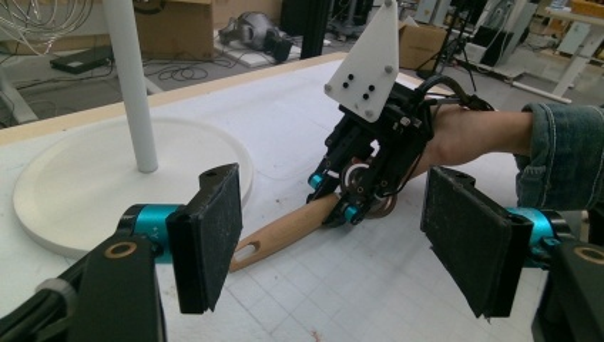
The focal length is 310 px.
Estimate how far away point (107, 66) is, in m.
1.976
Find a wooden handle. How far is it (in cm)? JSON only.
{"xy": [294, 225], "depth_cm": 27.2}
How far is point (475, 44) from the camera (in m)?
3.163
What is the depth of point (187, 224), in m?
0.068
